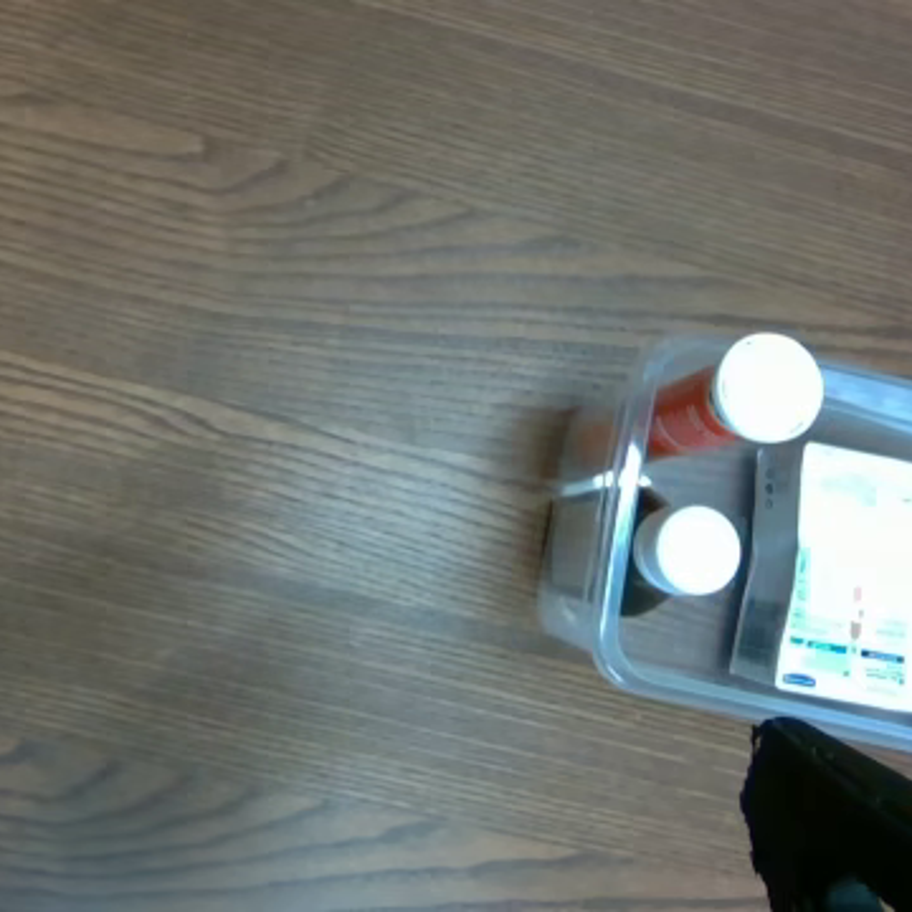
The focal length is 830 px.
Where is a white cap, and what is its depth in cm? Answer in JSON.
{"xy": [768, 376], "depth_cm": 25.5}
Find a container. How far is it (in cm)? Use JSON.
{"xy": [887, 431], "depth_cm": 34.8}
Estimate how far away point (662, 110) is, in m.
0.417
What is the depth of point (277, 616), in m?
0.367
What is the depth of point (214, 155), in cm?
38.7
